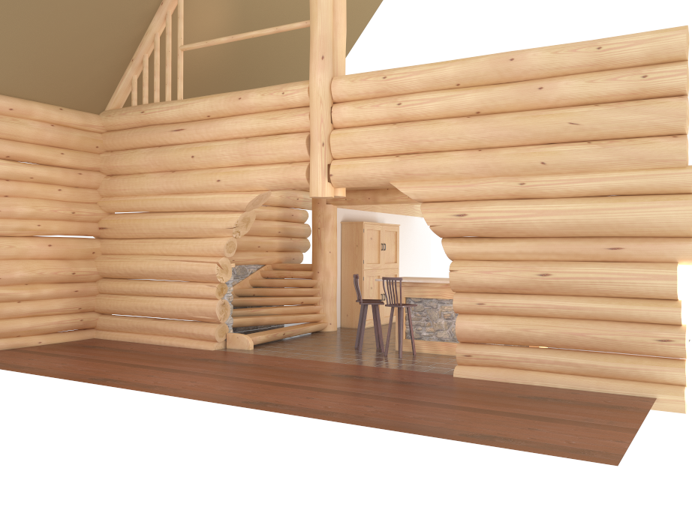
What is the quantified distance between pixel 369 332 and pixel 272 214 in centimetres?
344

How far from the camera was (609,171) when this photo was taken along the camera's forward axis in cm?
836

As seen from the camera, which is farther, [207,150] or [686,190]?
[207,150]

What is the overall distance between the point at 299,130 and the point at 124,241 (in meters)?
4.47

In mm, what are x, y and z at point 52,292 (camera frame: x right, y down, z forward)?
(-5403, 614, 12374)

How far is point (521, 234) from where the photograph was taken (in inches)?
351

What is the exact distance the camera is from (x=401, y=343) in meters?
10.9

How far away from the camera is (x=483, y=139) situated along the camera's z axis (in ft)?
30.0

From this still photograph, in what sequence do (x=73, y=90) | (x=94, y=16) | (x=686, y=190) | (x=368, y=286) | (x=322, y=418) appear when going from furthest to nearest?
(x=368, y=286), (x=73, y=90), (x=94, y=16), (x=686, y=190), (x=322, y=418)

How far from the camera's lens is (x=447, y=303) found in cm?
1127

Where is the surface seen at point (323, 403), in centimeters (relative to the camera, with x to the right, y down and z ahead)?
(-25, 165, 766)

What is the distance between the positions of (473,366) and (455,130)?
3.31 m

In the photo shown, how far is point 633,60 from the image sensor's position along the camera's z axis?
8.22 metres

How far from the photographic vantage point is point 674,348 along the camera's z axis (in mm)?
7886

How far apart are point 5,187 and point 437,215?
24.6 ft

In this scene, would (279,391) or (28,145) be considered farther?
(28,145)

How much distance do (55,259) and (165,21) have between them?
16.1 feet

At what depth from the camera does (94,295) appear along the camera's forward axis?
1327 centimetres

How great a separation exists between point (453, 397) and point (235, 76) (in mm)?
9927

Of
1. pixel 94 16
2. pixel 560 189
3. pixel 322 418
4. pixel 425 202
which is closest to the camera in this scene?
pixel 322 418

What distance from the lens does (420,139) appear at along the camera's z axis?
9619 mm

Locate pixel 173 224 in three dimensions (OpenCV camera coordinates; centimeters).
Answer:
(-315, -64, 1221)
